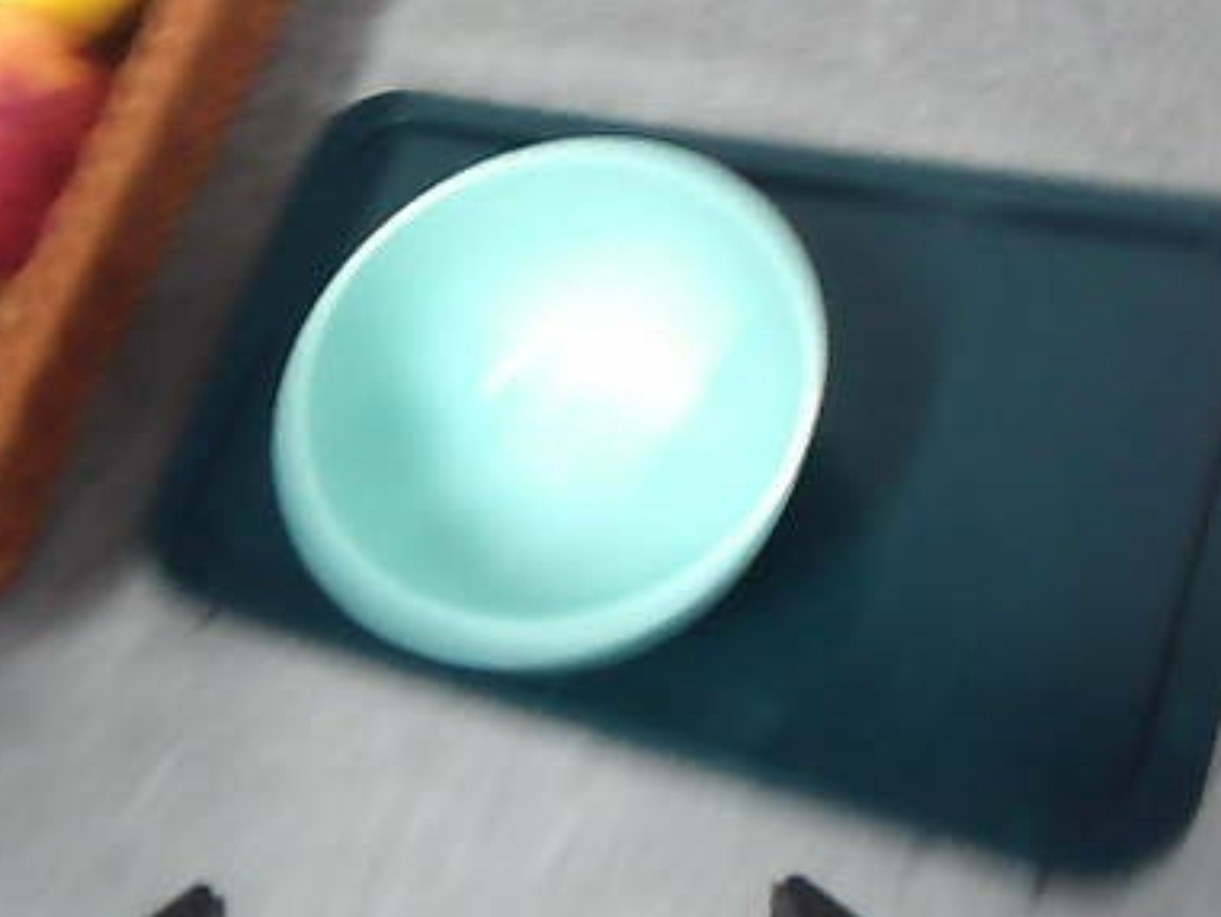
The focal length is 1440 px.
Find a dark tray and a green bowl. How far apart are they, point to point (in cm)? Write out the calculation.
Dark tray: pixel (982, 636), depth: about 32.7 cm
Green bowl: pixel (546, 412), depth: about 37.4 cm
Offset across the image: about 11.2 cm
Depth offset = 37.4 - 32.7 = 4.7 cm
Total distance = sqrt(offset across the image^2 + depth offset^2) = sqrt(11.2^2 + 4.7^2) = 12.1 cm
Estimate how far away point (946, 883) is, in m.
0.314
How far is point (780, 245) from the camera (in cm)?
31.4
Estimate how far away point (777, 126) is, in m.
0.396
